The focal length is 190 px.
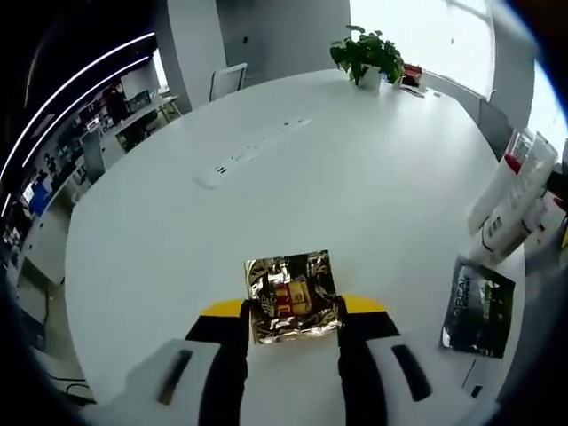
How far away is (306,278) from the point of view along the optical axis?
120mm

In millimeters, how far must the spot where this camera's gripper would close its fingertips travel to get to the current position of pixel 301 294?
16

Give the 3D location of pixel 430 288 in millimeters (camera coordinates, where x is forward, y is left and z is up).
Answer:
(146, -155, -83)

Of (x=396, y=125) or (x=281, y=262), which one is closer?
(x=281, y=262)

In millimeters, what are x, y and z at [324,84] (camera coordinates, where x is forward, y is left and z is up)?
(735, -175, 612)

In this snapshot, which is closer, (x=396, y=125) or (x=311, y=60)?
(x=396, y=125)

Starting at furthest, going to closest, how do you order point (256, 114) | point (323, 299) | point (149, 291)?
point (256, 114) > point (149, 291) > point (323, 299)

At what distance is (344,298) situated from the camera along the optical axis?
0.09 meters

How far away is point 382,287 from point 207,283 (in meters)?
0.19

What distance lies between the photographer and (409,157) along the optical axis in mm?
296

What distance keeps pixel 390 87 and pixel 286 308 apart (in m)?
1.16

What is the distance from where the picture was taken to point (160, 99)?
181.1 cm

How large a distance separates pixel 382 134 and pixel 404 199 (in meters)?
0.21

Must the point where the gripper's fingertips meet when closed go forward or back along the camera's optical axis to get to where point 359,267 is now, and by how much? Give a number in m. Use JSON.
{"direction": "forward", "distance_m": 0.054}

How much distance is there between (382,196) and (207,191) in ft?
0.88

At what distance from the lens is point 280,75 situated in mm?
2321

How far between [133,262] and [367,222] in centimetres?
33.8

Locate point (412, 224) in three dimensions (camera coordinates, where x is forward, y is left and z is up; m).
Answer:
(0.202, -0.160, -0.016)

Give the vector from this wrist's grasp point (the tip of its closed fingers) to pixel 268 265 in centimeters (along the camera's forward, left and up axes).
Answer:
(0.4, 1.1, 1.3)

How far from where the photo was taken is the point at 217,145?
1.282ft

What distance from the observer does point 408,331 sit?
4.89 inches

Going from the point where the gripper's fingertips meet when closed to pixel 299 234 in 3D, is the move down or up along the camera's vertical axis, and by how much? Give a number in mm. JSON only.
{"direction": "up", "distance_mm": 25}

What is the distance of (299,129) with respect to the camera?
1.293 ft

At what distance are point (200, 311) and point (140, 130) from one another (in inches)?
129.08

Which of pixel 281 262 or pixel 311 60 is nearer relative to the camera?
pixel 281 262

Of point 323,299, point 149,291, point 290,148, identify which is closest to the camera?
point 323,299

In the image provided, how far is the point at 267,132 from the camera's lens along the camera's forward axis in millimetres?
398
